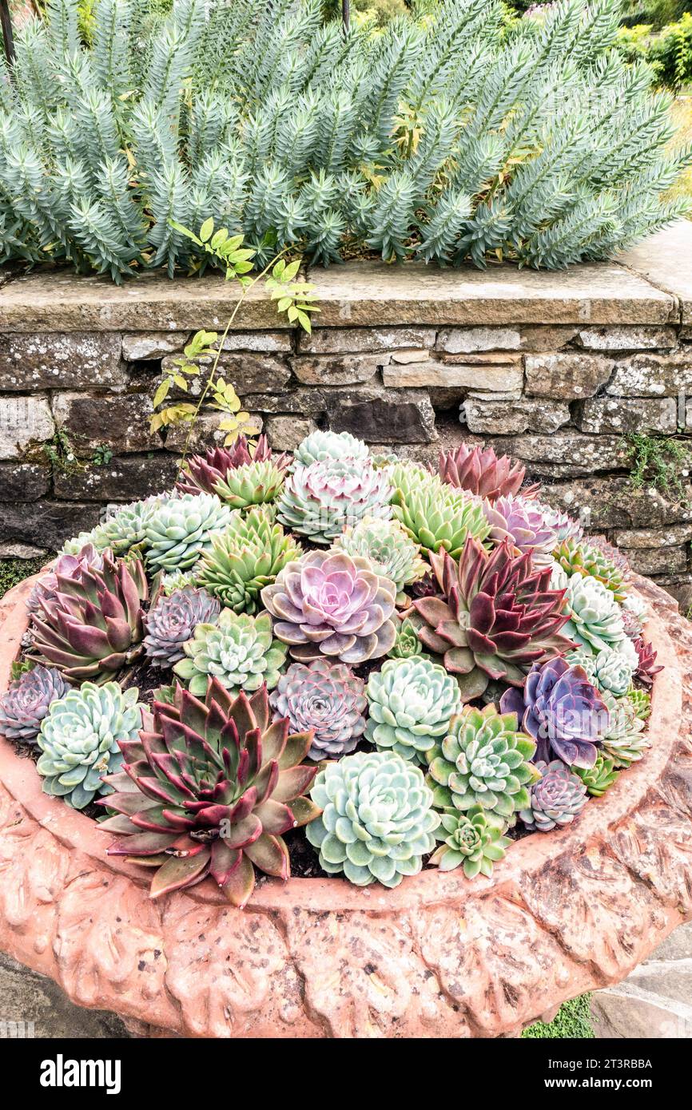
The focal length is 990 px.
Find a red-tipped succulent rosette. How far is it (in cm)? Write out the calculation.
Pixel: (210, 793)
Edge pixels: (153, 897), (270, 713)
Span in the image = √((270 − 153)² + (897 − 713)²) = 218 px
Actual span ≈ 19.2 cm
Distance = focal length × actual span / span in the image = 990 × 19.2 / 218 = 87.2 cm
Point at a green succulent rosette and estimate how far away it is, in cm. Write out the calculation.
Pixel: (372, 818)
Edge pixels: (363, 751), (383, 885)
Span in the image = √((383 − 363)² + (885 − 751)²) = 135 px
Actual span ≈ 11.9 cm
Distance = focal length × actual span / span in the image = 990 × 11.9 / 135 = 87.3 cm
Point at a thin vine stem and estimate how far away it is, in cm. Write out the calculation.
Pixel: (220, 350)
Edge pixels: (180, 464), (284, 247)
Span in the image = √((284 − 180)² + (464 − 247)²) = 241 px
Actual span ≈ 41.3 cm
Distance = focal length × actual span / span in the image = 990 × 41.3 / 241 = 169.7 cm
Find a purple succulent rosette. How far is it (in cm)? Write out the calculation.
Pixel: (332, 608)
Edge pixels: (264, 589), (395, 625)
Span in the image = √((395 − 264)² + (625 − 589)²) = 136 px
Actual span ≈ 13.6 cm
Distance = focal length × actual span / span in the image = 990 × 13.6 / 136 = 99.0 cm
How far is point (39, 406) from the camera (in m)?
1.746
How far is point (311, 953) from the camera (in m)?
0.834
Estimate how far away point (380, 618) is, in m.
0.989
